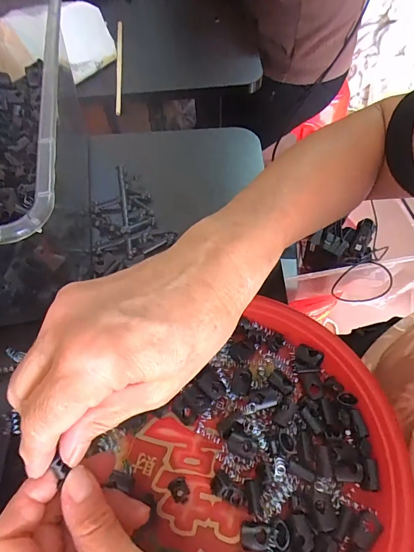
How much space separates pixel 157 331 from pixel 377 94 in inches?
73.07

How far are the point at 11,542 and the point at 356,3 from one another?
2.402ft

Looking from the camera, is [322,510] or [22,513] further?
[322,510]

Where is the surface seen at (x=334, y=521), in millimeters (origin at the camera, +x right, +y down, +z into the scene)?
(79, 152, 218)

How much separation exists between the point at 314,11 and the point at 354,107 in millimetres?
1322

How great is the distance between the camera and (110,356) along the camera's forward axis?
13.3 centimetres

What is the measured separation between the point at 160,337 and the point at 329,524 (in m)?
0.17

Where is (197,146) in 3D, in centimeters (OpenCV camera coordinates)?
(-1.2, -15.4, 41.9)

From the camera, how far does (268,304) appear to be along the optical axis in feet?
0.94

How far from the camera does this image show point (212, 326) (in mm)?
160

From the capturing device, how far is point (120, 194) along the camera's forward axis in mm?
376

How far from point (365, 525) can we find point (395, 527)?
0.057 ft

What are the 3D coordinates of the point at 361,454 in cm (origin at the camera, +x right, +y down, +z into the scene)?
(10.8, 12.4, 24.4)

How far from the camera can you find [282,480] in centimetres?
23.8

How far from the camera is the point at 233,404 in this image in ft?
0.87

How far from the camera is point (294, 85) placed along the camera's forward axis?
789mm

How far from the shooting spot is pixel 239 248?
178 millimetres

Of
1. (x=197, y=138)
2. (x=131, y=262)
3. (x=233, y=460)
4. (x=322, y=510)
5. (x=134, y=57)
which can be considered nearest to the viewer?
(x=322, y=510)

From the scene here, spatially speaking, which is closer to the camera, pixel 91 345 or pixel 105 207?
pixel 91 345

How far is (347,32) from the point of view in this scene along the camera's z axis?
0.63 meters

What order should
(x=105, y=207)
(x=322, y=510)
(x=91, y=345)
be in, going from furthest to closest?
(x=105, y=207) → (x=322, y=510) → (x=91, y=345)

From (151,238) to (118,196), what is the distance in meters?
0.07

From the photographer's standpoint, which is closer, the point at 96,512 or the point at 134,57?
the point at 96,512
